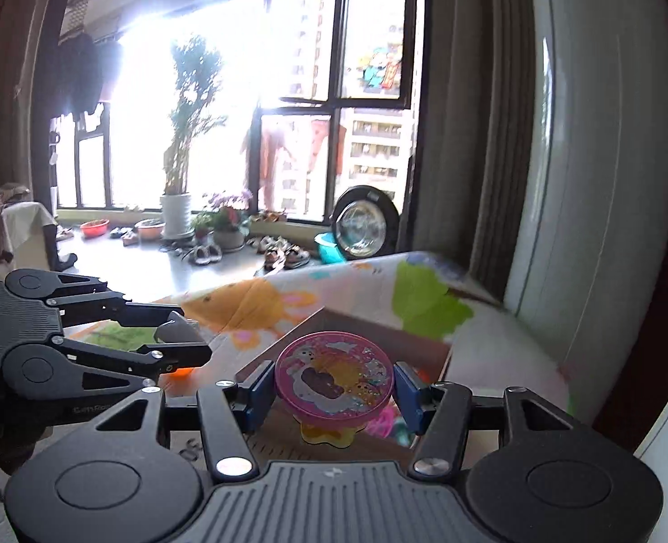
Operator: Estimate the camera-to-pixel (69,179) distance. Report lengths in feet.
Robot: 10.3 feet.
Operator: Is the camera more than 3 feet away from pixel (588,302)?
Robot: no
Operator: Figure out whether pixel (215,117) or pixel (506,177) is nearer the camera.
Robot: Should be pixel (506,177).
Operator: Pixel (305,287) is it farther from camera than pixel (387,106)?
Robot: no
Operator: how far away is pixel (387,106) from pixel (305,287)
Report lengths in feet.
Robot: 6.7 feet or so.
